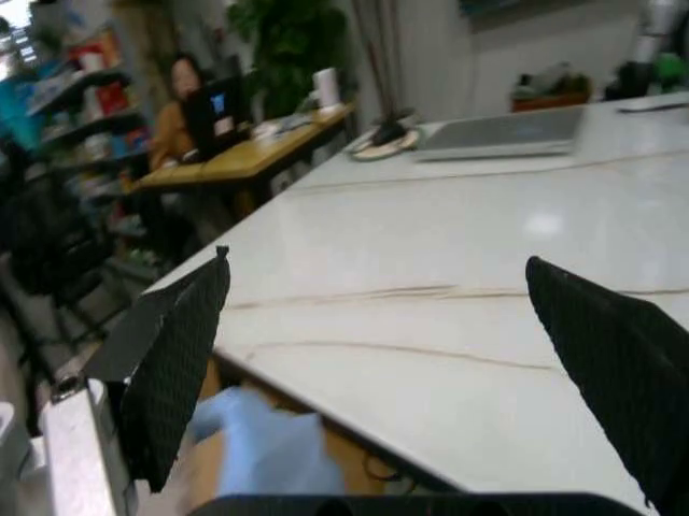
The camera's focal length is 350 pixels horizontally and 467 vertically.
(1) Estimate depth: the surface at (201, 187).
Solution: About 1.601 m.
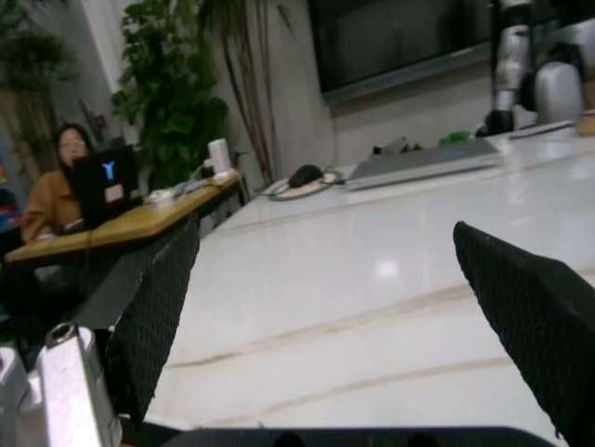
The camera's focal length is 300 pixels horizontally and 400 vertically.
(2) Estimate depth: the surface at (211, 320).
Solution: About 0.361 m.
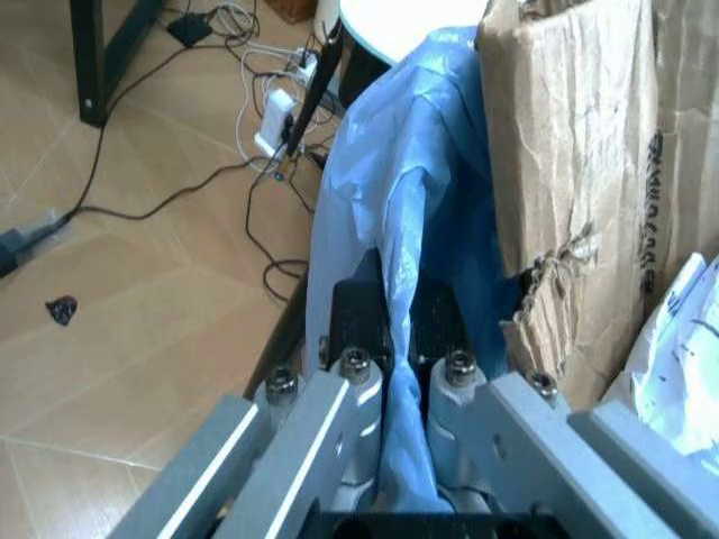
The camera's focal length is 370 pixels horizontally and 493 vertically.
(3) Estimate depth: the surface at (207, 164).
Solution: About 1.134 m.
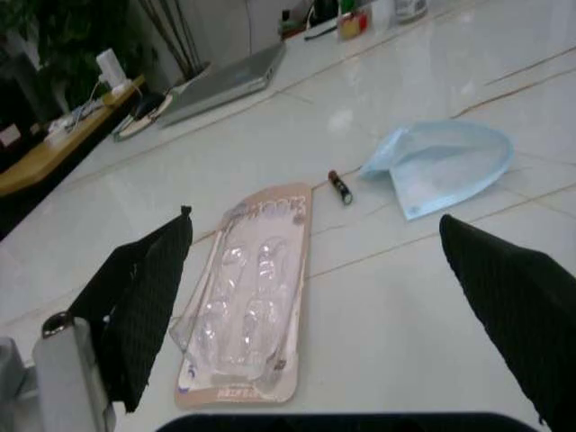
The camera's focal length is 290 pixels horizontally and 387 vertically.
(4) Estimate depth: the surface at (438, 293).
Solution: About 0.195 m.
